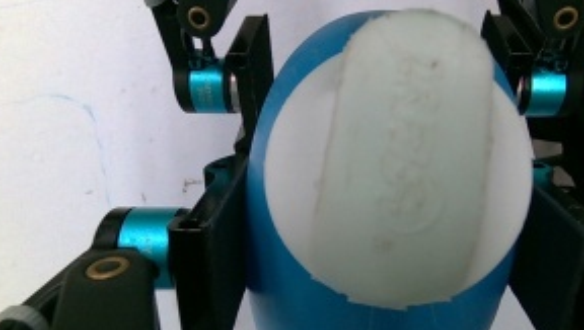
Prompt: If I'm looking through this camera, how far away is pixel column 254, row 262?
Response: Close to 9.3 centimetres.

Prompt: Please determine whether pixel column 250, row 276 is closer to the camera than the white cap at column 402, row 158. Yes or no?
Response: no

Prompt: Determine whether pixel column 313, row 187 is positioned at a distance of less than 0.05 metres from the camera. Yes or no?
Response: no

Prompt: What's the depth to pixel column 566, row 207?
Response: That's 7.7 centimetres.

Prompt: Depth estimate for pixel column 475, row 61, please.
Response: Maybe 6.1 centimetres.

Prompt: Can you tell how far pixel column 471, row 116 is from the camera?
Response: Roughly 6.1 centimetres from the viewpoint.

